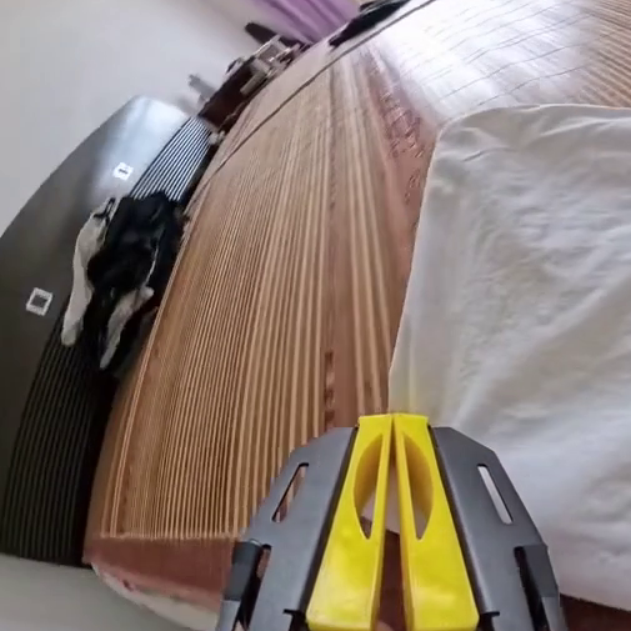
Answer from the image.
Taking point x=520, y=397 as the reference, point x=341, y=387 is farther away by 130 mm.
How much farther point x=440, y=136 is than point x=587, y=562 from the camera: 261 mm.
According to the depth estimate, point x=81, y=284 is 943 mm from the camera.
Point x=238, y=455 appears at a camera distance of 368 mm.
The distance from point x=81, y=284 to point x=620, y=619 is 1222 mm.
